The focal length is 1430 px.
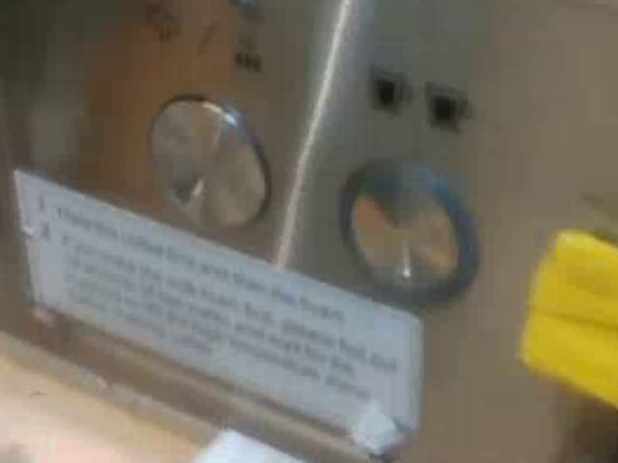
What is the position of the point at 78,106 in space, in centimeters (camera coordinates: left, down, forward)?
(3.2, -1.8, 20.3)

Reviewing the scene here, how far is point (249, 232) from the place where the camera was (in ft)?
0.647

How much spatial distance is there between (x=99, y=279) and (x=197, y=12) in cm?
5.5

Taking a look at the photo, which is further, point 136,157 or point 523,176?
point 136,157

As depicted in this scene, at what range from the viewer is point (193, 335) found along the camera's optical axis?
21.5 centimetres

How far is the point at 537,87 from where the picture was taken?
16.1 cm

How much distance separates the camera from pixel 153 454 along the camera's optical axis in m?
0.534

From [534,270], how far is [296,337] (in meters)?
0.043

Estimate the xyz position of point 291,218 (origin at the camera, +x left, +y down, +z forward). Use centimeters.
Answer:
(0.2, -0.2, 19.2)

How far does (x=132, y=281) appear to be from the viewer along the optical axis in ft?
0.709

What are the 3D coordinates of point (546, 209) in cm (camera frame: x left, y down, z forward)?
(-2.8, -0.3, 16.9)

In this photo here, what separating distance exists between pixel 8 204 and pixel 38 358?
36.3 cm

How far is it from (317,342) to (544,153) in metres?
0.051

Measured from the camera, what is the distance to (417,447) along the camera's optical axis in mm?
200

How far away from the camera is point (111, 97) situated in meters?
0.199

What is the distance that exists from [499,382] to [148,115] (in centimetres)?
6.0

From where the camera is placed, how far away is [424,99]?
0.558ft

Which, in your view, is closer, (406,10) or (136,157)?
(406,10)

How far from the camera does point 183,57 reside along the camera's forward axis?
188mm

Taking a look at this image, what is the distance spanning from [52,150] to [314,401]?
0.053 meters

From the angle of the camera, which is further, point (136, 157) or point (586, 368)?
point (136, 157)
